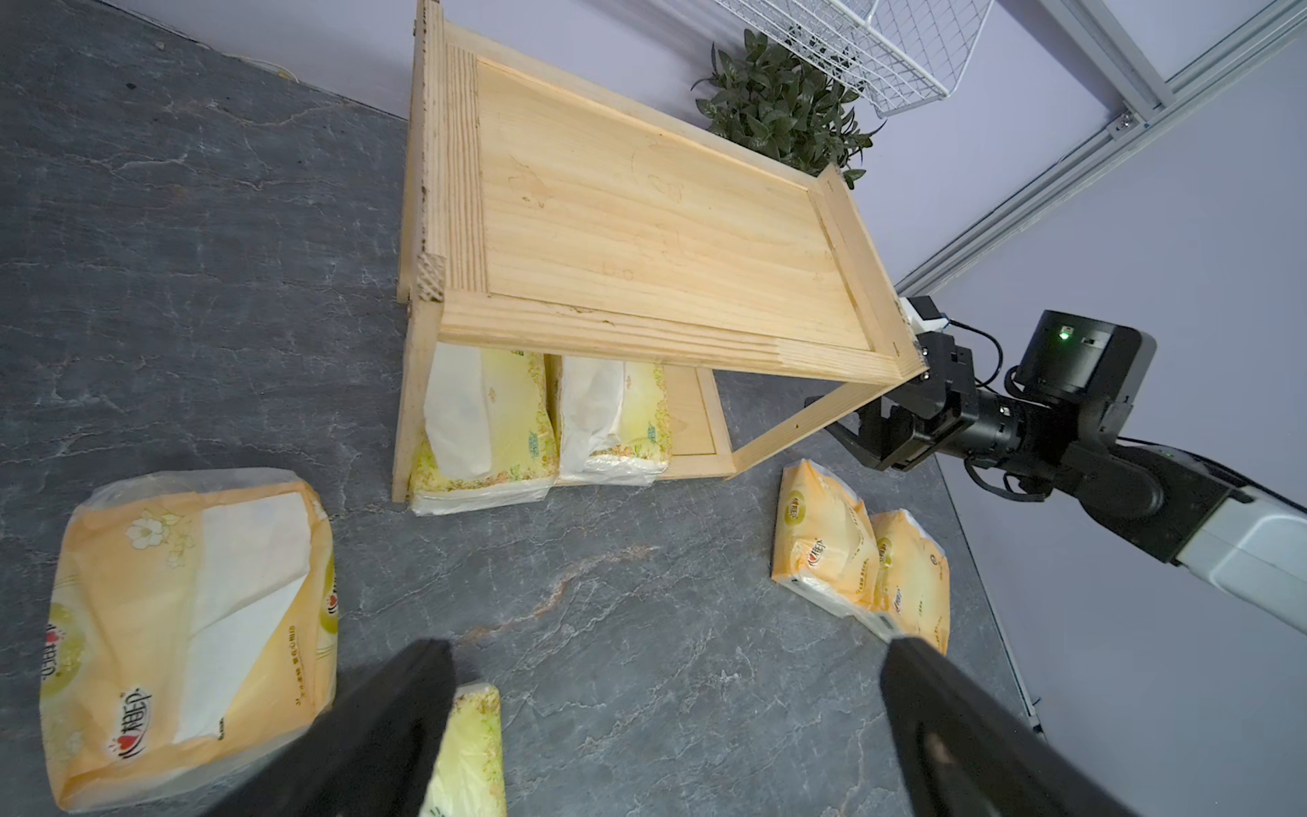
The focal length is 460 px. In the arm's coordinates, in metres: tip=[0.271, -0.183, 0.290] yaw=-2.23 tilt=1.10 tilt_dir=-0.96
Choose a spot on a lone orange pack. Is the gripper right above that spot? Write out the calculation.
Lone orange pack: pixel (188, 637)
Going straight down, the gripper lands at: (459, 688)
Gap right in the image ≈ -0.133 m
Gap up in the image ≈ 0.020 m
Image right, in the arm's axes = (cos(yaw), sin(yaw)) = (cos(-2.23), sin(-2.23)) = (-0.612, -0.790)
Image up, in the arm's axes = (-sin(yaw), cos(yaw)) = (0.790, -0.612)
Move = gap right × image right + gap up × image up = -0.133 × (-0.612, -0.790) + 0.020 × (0.790, -0.612) = (0.097, 0.093) m
Target = tip + move = (0.271, -0.183) + (0.097, 0.093) = (0.368, -0.090) m
Distance to move = √(0.097² + 0.093²) = 0.134 m
Lined up (within 0.02 m)? 0.134 ≥ 0.02, so no
